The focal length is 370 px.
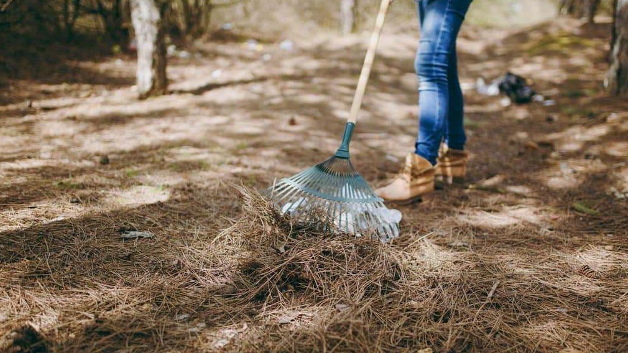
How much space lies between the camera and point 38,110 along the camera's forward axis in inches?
136

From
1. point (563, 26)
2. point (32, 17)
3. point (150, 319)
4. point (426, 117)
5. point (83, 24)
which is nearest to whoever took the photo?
point (150, 319)

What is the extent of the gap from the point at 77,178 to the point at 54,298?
107cm

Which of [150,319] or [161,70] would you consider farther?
[161,70]

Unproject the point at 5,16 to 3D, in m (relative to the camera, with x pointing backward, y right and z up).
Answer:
(-4.03, -3.32, 1.72)

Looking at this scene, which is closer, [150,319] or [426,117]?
[150,319]

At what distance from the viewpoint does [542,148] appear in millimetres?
3310

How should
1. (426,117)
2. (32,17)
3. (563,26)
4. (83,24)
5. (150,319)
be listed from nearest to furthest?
(150,319) → (426,117) → (32,17) → (83,24) → (563,26)

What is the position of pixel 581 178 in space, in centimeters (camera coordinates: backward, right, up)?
(-255, 182, -1)

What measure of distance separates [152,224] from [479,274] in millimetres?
1446

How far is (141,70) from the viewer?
406 centimetres

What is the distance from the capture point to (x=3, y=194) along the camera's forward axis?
5.93 ft

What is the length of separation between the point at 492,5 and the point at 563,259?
1393 centimetres

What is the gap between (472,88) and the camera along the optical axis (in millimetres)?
5681

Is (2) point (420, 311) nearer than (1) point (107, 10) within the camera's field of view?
Yes

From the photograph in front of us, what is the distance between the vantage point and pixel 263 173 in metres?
2.46

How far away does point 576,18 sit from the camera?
8.20 meters

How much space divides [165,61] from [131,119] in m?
1.00

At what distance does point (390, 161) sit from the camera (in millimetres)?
3041

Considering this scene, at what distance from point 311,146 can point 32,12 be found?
4.11 m

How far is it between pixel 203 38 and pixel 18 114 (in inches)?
198

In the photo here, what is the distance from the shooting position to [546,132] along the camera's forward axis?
149 inches

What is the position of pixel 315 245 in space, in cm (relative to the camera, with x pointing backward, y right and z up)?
(-149, 1, -27)
